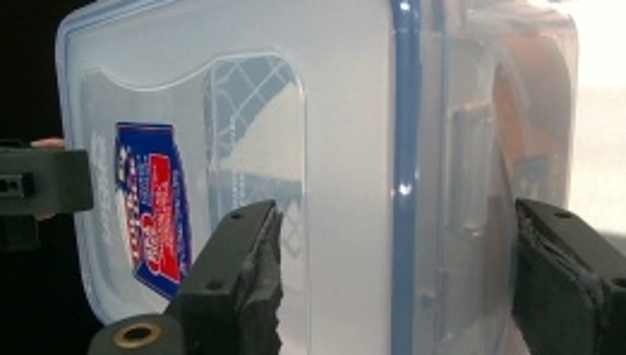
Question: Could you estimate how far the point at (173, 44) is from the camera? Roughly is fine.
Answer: About 17 centimetres from the camera.

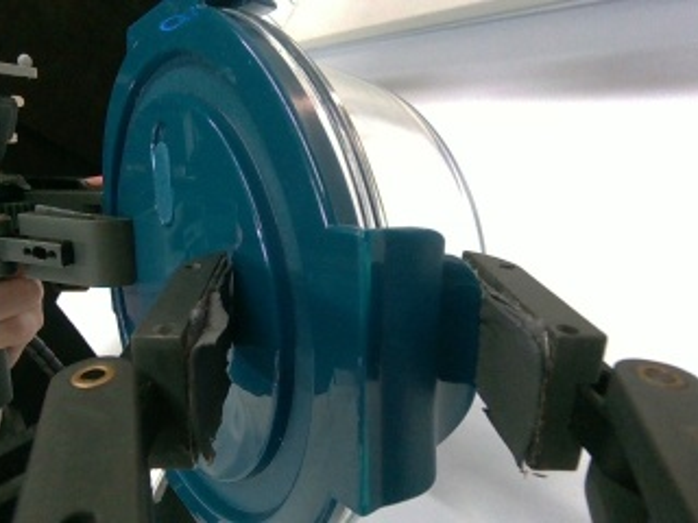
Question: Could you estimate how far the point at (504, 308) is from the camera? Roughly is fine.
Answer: About 8 centimetres from the camera.

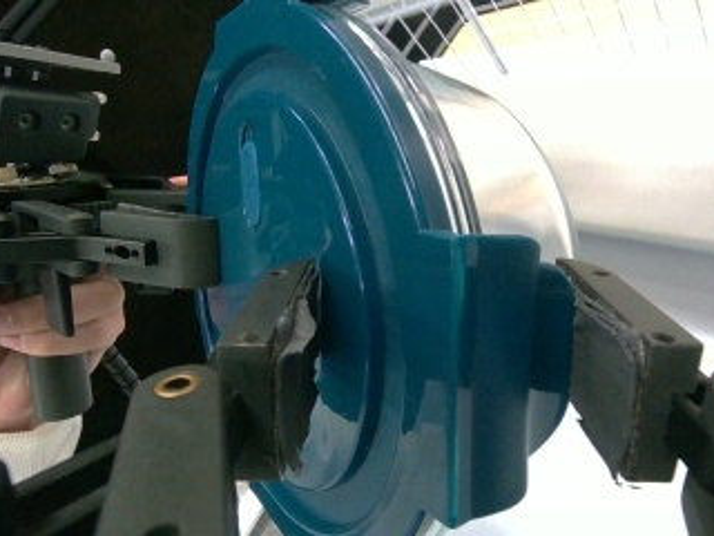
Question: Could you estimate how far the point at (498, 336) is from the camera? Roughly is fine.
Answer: About 7 centimetres from the camera.

